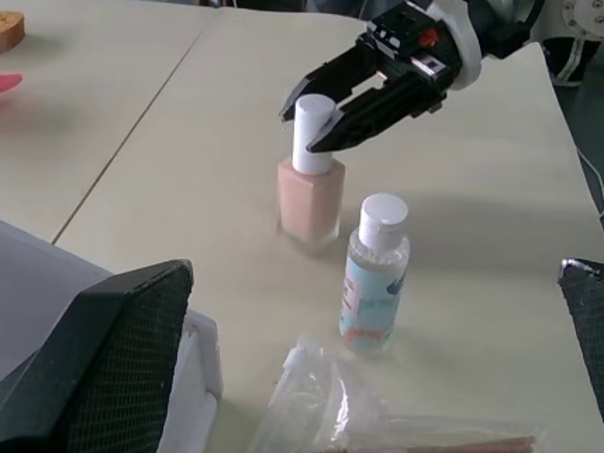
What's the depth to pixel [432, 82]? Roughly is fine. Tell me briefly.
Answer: Estimated at 31 centimeters.
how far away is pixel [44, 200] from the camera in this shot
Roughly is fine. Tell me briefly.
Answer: About 41 centimeters.
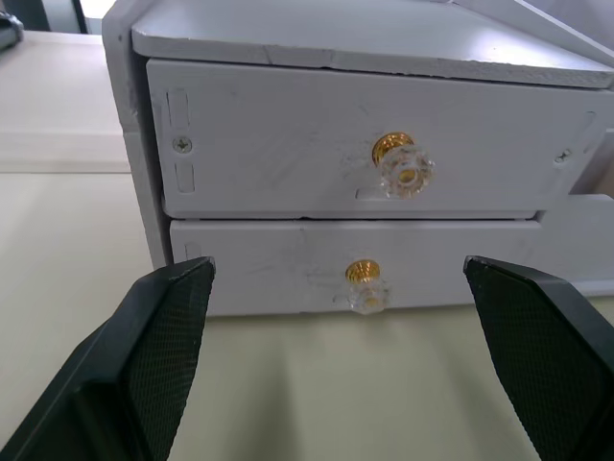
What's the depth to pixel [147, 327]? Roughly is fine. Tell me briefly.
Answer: Estimated at 6 centimeters.
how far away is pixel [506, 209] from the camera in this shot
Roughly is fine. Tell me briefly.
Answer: About 14 centimeters.
